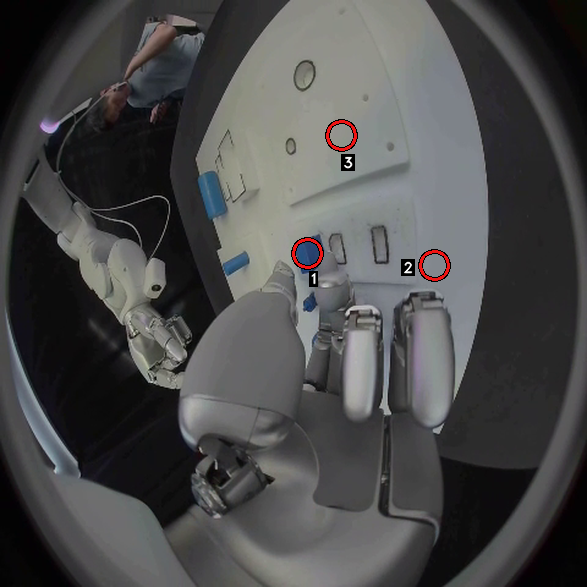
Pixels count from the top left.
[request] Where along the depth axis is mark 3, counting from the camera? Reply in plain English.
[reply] About 0.096 m from the camera.
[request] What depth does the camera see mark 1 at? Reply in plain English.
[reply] Roughly 0.137 m.
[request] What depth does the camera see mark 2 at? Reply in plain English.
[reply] Roughly 0.093 m from the viewpoint.
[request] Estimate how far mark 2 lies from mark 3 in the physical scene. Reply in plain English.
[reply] Close to 0.100 m.
